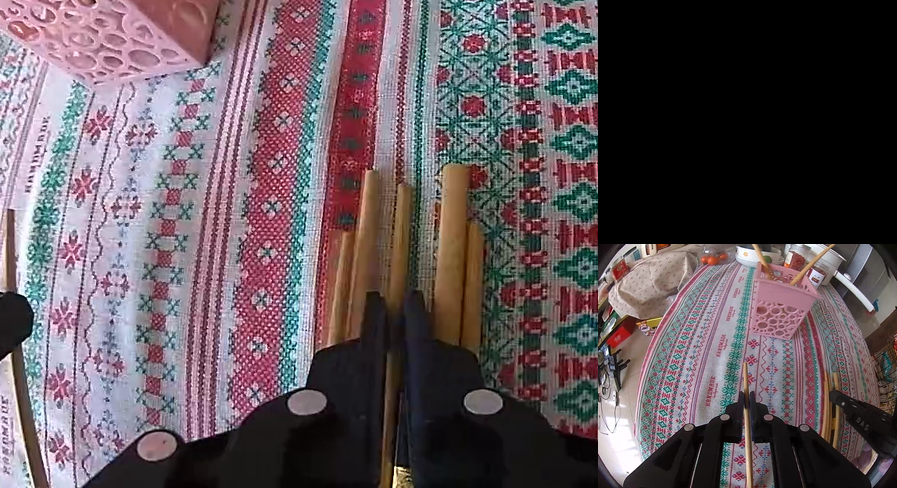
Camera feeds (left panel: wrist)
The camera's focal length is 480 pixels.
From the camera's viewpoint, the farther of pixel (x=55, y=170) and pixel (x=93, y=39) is pixel (x=55, y=170).
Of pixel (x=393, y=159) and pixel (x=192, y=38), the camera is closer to pixel (x=393, y=159).
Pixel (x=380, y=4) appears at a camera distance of fifteen centimetres.
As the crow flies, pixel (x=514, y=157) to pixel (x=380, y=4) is seven centimetres.
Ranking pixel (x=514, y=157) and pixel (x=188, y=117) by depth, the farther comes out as pixel (x=188, y=117).
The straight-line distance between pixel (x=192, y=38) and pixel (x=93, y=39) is four centimetres.
